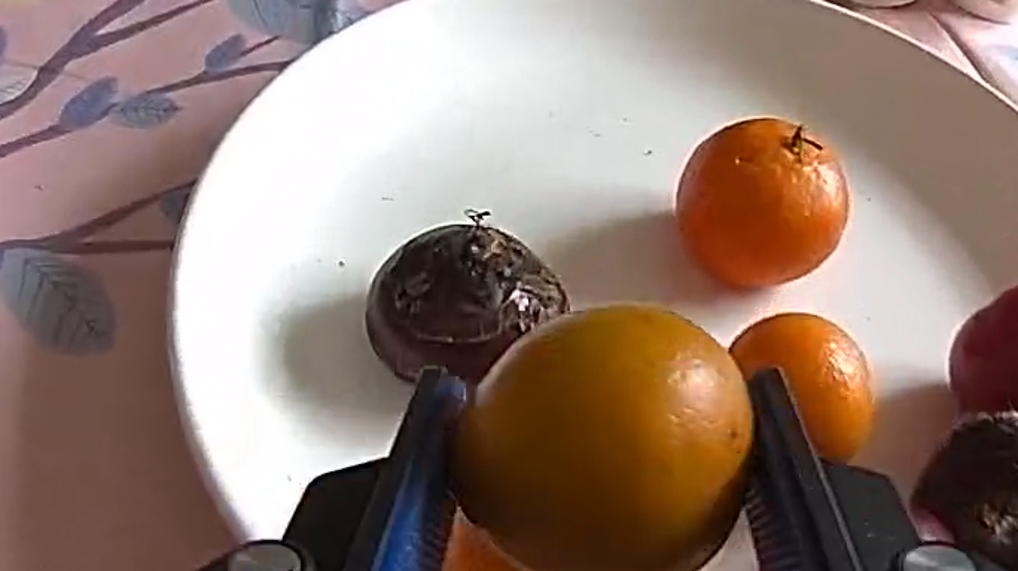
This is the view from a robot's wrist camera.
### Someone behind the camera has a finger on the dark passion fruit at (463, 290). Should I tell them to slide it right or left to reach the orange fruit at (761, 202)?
right

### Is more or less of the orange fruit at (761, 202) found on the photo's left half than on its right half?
less

